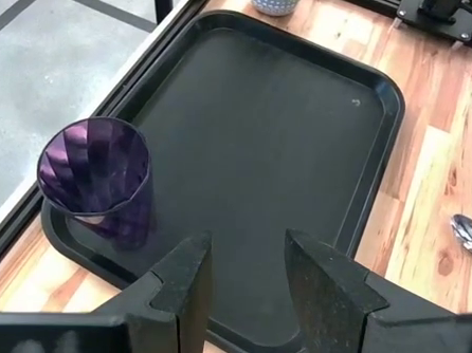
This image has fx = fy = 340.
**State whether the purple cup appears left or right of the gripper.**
left

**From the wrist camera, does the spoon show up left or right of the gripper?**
right

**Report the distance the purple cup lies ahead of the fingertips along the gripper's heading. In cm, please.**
roughly 22.8 cm

